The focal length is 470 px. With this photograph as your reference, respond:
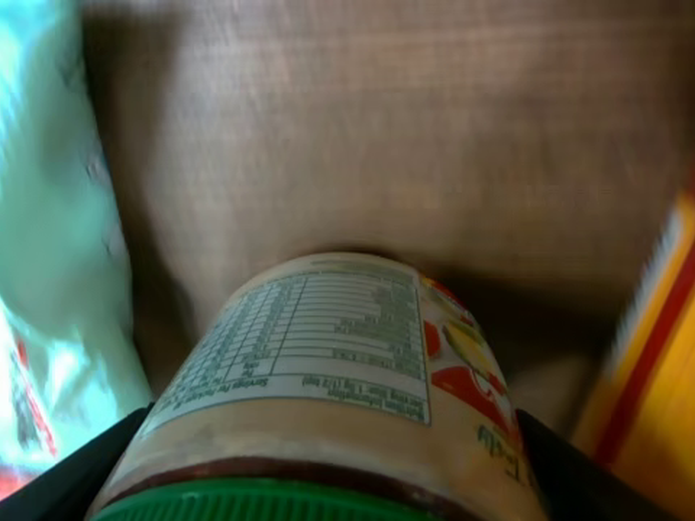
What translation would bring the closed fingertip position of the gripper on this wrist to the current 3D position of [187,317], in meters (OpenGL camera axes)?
(-0.038, 0.020, -0.026)

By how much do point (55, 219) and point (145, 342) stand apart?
0.168 feet

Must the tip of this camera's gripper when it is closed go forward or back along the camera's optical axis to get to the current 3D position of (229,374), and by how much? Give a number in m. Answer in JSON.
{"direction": "back", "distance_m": 0.024}

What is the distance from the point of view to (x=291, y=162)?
0.325 feet

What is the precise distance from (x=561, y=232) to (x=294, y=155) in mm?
57

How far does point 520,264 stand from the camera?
10.1cm

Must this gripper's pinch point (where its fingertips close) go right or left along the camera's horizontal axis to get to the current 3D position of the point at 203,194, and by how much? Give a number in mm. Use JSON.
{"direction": "left", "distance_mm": 29}

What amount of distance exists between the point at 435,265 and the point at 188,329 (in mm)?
66

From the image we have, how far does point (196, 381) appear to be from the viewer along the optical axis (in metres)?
0.073

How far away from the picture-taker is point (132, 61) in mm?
94

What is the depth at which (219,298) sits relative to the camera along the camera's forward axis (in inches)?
4.61

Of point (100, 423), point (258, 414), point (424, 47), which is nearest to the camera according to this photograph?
point (258, 414)

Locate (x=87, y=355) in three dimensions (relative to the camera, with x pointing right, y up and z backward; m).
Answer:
(-0.056, -0.020, -0.098)

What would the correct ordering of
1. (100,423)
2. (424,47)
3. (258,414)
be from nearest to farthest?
(258,414) → (424,47) → (100,423)

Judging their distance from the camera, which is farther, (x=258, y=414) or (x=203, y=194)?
(x=203, y=194)

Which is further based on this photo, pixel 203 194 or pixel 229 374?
pixel 203 194

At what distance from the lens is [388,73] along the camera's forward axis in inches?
3.49

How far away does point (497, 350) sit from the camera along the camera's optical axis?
0.112 metres

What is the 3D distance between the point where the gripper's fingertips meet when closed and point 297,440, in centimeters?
3.8

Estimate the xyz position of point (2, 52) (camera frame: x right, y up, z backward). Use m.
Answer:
(-0.051, 0.031, -0.066)

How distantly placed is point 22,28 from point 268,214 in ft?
0.179

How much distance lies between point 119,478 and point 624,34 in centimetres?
10.5

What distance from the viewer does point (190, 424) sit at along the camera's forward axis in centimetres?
6.4

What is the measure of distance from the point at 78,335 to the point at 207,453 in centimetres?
5.4

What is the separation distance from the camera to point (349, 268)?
3.65 inches

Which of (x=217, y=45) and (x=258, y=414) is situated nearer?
(x=258, y=414)

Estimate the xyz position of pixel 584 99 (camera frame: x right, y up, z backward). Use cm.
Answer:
(4.3, 2.9, -8.6)
